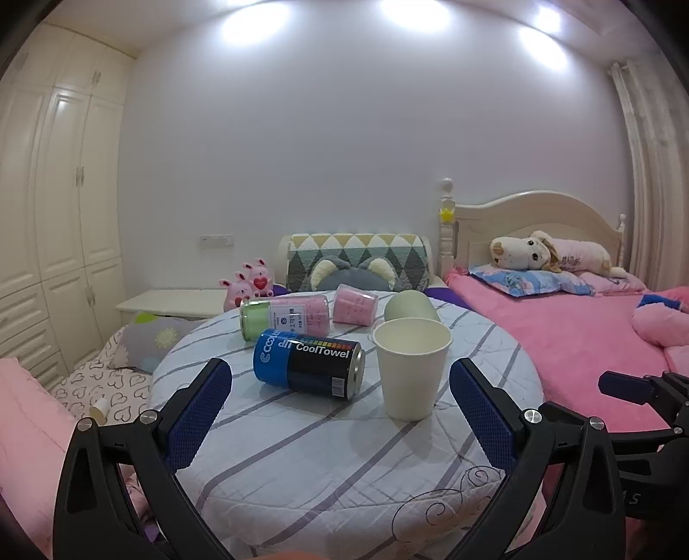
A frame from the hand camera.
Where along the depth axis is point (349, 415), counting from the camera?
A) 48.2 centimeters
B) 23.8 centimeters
B
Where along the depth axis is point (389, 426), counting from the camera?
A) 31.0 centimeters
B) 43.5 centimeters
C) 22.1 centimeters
C
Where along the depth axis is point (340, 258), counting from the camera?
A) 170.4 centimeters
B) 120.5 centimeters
B
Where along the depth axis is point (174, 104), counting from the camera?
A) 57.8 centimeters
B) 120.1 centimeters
B
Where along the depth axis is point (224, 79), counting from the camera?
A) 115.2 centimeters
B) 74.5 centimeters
A
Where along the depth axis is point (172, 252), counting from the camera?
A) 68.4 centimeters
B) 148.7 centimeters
B
